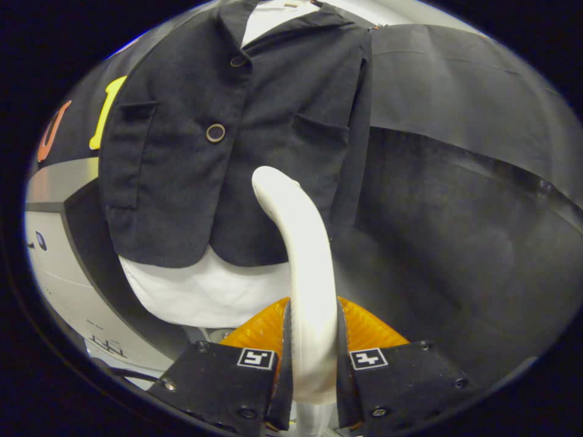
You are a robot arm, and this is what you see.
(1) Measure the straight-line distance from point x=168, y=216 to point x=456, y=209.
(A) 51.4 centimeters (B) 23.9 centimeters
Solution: (A) 51.4 centimeters
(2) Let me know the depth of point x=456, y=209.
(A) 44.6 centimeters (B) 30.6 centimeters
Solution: (B) 30.6 centimeters
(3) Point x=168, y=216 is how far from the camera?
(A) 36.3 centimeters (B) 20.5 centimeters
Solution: (B) 20.5 centimeters
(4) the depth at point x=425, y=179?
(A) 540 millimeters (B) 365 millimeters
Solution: (B) 365 millimeters
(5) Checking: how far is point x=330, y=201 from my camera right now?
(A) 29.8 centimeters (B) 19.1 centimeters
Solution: (A) 29.8 centimeters
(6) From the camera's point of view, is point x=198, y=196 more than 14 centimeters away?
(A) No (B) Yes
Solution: (B) Yes
